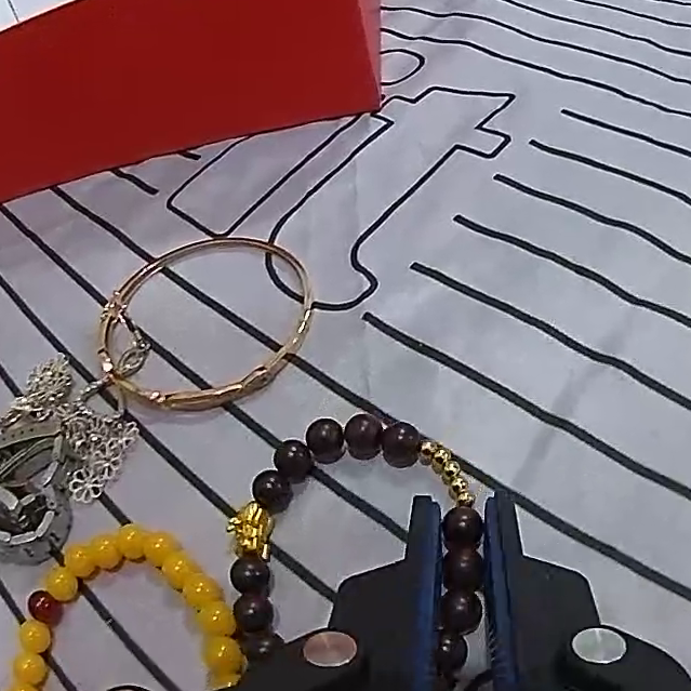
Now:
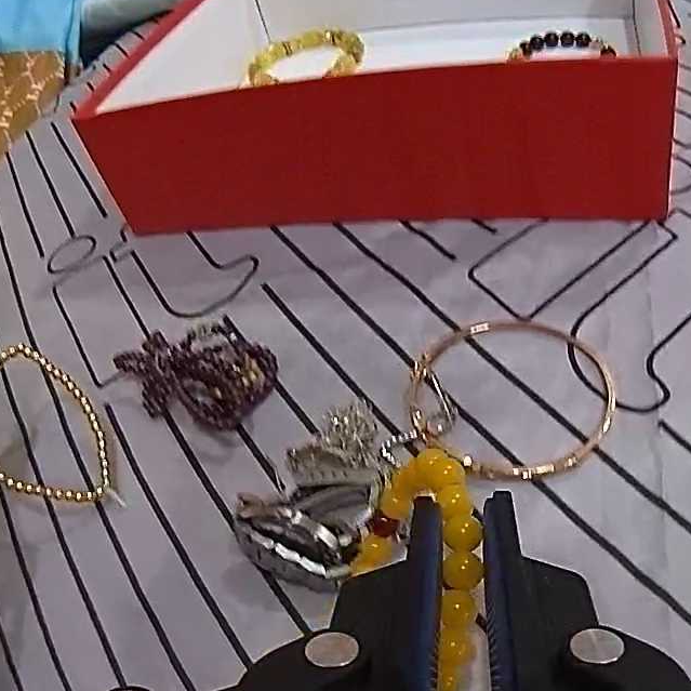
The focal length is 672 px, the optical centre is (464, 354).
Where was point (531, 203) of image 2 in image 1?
[233, 121]
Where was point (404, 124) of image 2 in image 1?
[84, 61]
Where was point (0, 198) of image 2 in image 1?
out of view
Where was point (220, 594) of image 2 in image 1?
out of view
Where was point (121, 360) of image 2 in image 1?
out of view
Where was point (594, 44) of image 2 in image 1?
out of view
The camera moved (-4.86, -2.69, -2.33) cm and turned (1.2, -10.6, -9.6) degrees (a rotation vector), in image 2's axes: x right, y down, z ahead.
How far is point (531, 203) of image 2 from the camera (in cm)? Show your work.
Match in image 1: (233, 121)
Lens distortion: too large to triangulate
Depth by eye: about 23.5 cm
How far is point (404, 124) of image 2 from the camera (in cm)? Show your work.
Match in image 1: (84, 61)
Lens distortion: too large to triangulate
Depth by eye: about 21.2 cm
